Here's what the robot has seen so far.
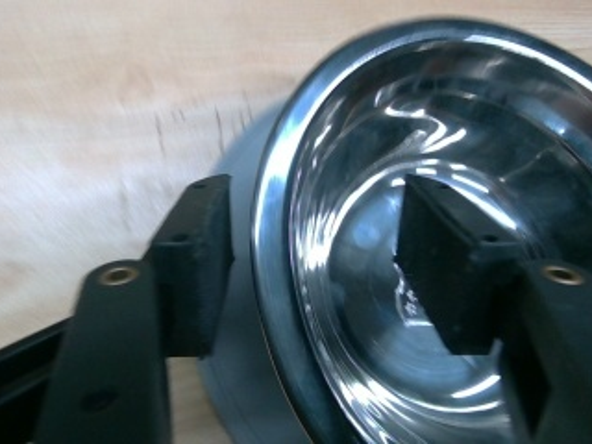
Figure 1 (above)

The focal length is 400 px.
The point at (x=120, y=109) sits 5 in from the camera.
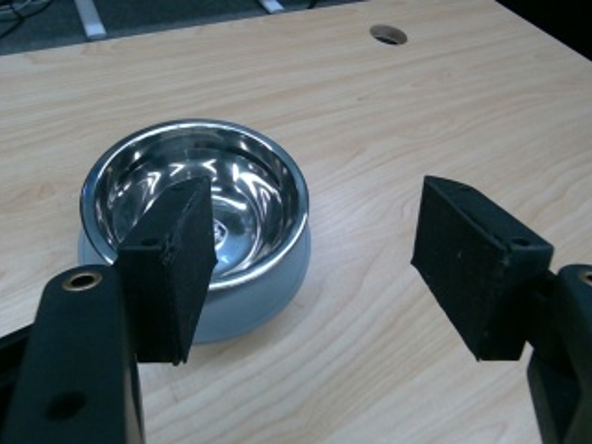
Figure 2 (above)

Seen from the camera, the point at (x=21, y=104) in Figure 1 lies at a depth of 5 in.
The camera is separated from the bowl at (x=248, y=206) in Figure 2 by 12 in.
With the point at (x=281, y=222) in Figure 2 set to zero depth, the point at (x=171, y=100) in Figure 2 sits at 4 in.
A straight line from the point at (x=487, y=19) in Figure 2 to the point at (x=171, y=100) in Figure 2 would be 19 in long.
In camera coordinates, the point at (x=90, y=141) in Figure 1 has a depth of 5 in.
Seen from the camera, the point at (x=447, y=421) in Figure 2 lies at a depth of 9 in.
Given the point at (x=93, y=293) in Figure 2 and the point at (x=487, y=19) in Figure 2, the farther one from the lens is the point at (x=487, y=19) in Figure 2.
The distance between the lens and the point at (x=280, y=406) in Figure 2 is 9 in.
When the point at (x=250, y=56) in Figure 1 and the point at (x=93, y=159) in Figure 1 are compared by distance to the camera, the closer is the point at (x=93, y=159) in Figure 1.
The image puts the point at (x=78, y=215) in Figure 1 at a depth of 5 in.
